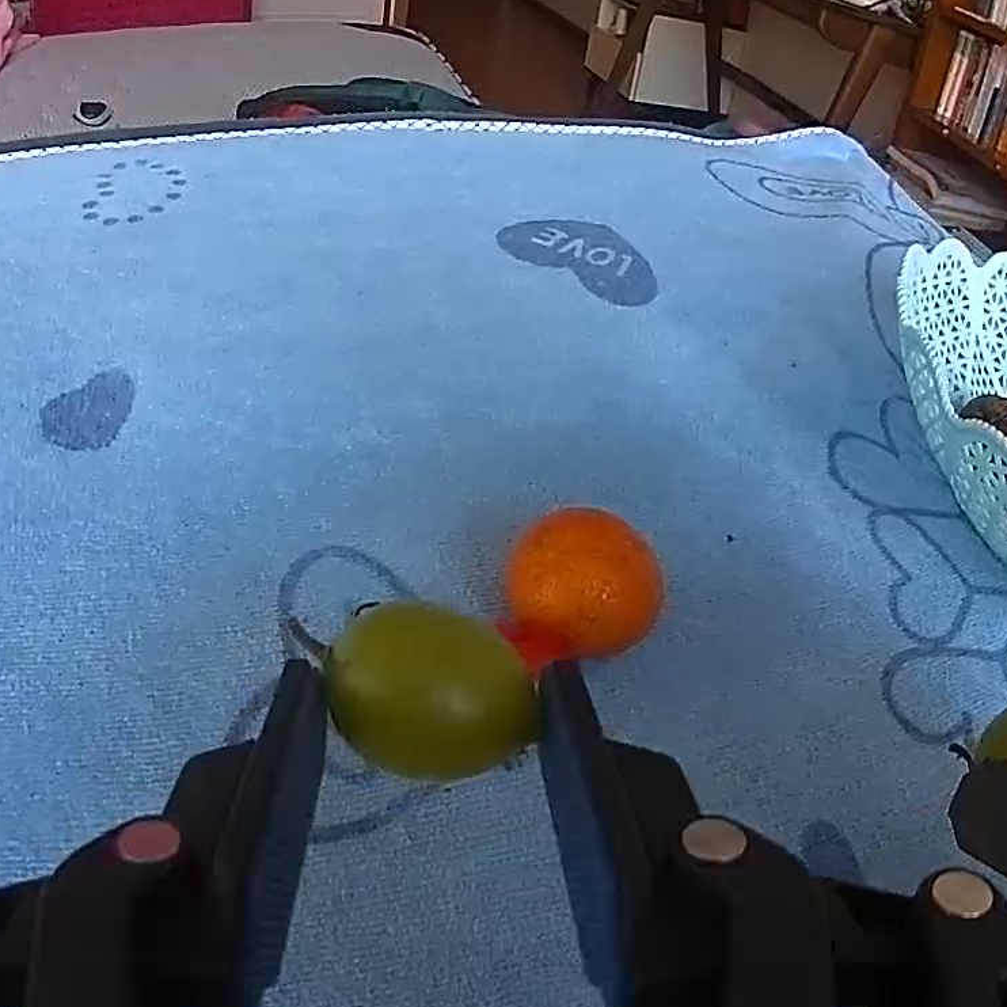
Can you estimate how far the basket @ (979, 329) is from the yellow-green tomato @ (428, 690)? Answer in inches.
12.7 inches

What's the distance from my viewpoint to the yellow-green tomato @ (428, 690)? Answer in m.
0.111 meters

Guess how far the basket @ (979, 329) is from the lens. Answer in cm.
30.6 centimeters

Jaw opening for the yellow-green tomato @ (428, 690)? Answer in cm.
2.9 centimeters

